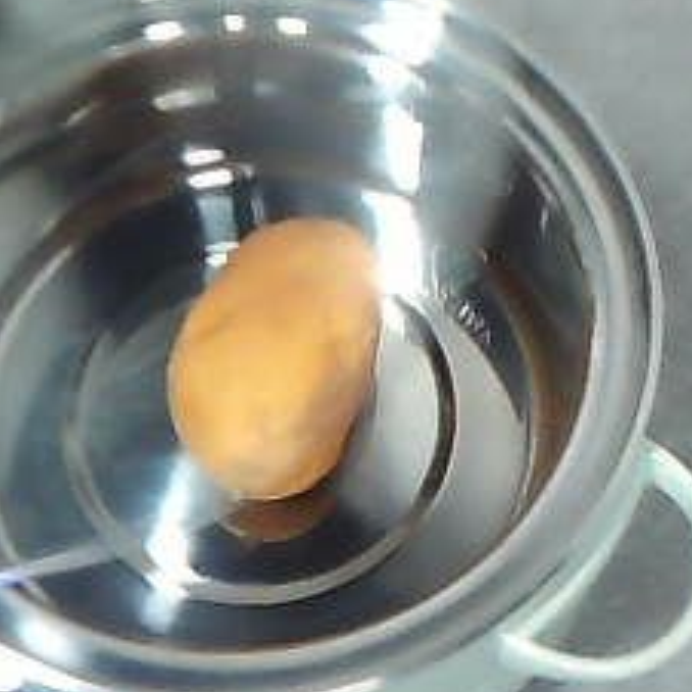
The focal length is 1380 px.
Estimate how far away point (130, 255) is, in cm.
49.5
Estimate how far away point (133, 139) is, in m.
0.47
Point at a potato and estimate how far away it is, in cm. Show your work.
Pixel: (270, 356)
Edge pixels: (221, 485), (332, 222)
Apparent span = √((332 − 221)² + (485 − 222)²) = 285 px
True span ≈ 9.1 cm
Distance from the camera = focal length × true span / apparent span = 1380 × 9.1 / 285 = 44.1 cm
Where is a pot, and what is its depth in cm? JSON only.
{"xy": [298, 71], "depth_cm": 44.8}
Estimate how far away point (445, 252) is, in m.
0.48
